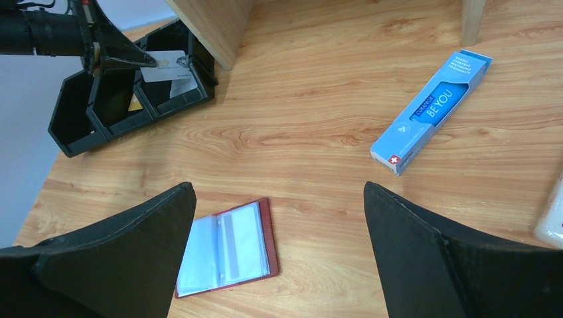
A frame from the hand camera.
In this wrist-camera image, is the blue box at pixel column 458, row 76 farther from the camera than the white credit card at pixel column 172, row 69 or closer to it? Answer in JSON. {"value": "closer"}
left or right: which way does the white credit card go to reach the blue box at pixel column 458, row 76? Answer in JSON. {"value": "right"}
